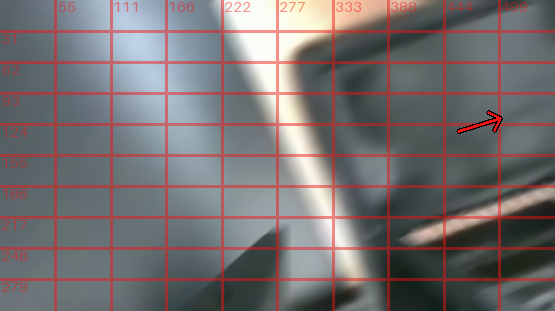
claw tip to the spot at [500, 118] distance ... 18.9 cm
